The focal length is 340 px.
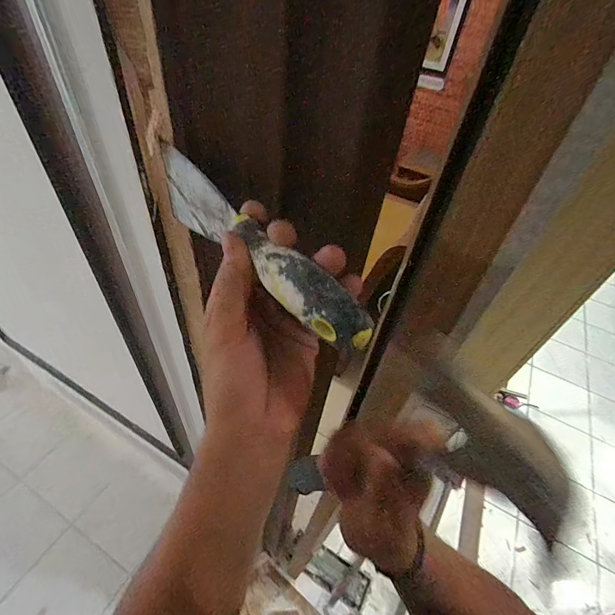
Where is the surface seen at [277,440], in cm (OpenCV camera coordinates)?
(-1.9, 8.4, 21.6)

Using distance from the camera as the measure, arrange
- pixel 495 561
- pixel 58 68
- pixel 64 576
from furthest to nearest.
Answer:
pixel 495 561, pixel 64 576, pixel 58 68

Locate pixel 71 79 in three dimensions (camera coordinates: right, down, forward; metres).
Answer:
(-0.194, -0.188, 0.280)

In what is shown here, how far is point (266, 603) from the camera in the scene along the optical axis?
3.925ft

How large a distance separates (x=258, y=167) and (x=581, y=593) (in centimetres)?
192.3

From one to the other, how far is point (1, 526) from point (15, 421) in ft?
1.382

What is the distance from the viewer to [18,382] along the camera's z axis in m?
1.627

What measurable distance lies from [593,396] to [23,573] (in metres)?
2.787

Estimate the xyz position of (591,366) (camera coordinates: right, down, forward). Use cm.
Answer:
(175.7, 36.8, 211.5)

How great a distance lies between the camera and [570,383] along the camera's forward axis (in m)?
2.015

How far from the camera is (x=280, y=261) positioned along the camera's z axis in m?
0.179

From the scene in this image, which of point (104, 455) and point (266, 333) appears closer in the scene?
point (266, 333)

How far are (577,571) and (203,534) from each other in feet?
5.913

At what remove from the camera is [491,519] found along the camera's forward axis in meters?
1.441

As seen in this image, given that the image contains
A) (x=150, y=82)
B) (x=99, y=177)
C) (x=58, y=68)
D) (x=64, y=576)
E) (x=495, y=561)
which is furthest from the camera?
(x=495, y=561)

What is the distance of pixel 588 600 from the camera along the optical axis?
128.3 cm

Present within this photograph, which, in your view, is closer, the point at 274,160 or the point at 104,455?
the point at 274,160

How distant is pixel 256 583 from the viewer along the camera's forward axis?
122.4cm

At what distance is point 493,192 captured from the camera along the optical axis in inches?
6.52

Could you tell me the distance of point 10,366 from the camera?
1.698 m

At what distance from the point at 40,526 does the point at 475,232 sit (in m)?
1.834

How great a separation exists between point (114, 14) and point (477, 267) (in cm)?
24.2

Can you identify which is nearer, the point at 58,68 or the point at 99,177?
the point at 58,68
